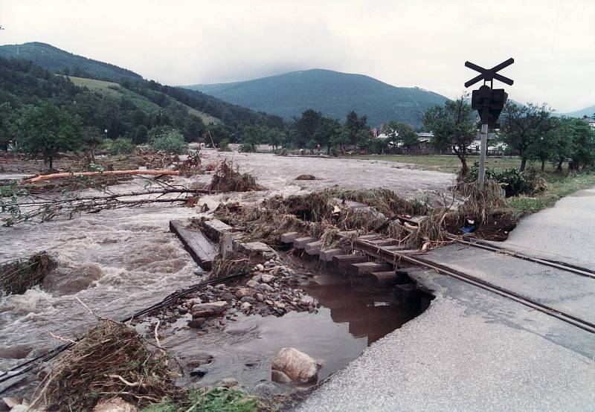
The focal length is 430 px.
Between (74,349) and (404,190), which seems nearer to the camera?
(74,349)

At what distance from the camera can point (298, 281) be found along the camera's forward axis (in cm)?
677

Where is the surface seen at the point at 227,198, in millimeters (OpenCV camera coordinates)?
(-2465, -274, 15211)

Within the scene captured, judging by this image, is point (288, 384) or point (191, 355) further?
point (191, 355)

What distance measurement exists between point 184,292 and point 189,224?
4596 millimetres

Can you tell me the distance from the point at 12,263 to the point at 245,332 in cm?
470

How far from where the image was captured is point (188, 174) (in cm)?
2303

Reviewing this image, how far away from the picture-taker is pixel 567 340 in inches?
150

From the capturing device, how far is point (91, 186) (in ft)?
40.0

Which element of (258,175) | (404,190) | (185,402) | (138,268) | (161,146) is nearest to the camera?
(185,402)

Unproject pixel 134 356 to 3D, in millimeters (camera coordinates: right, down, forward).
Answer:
(-1345, 1247, 3590)

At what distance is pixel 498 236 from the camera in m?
7.81

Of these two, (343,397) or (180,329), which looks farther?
(180,329)

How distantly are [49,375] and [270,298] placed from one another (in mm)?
2978

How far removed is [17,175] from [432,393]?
95.3 feet

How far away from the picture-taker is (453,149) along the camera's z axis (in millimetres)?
23281

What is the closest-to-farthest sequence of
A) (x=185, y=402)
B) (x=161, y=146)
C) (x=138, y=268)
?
1. (x=185, y=402)
2. (x=138, y=268)
3. (x=161, y=146)

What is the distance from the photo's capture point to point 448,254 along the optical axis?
21.6 feet

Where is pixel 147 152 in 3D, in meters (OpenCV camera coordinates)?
(-13.78, -4.96, 39.88)

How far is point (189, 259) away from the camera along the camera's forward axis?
27.2 ft

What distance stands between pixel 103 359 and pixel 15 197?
8212mm

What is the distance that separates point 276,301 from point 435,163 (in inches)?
1447

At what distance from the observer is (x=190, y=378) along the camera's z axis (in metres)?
3.88
